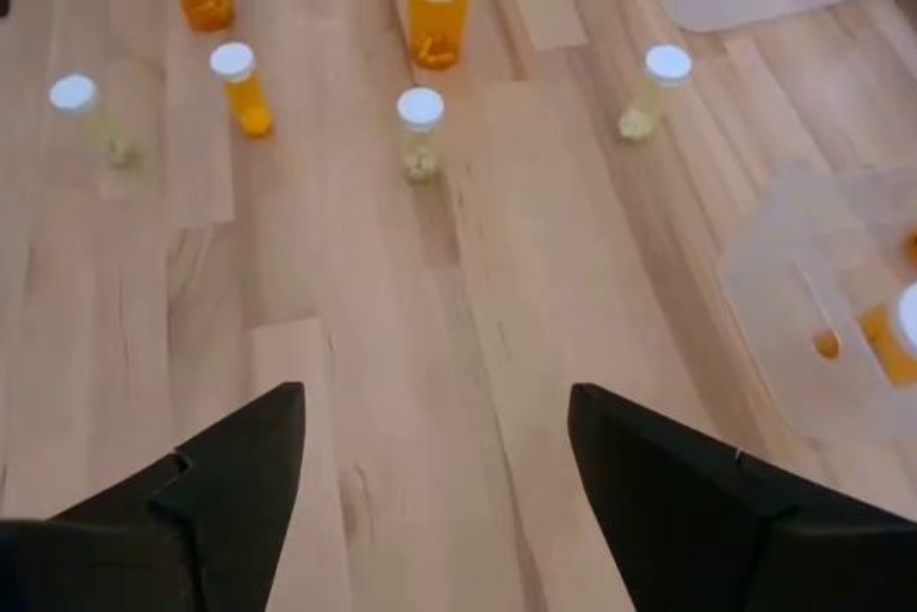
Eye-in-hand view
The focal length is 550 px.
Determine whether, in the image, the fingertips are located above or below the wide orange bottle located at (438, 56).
below
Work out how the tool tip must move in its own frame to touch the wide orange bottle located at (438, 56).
23 mm right, then 89 mm up, then 348 mm forward
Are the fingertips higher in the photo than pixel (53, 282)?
no
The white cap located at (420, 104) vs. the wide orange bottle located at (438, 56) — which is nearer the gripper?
the white cap
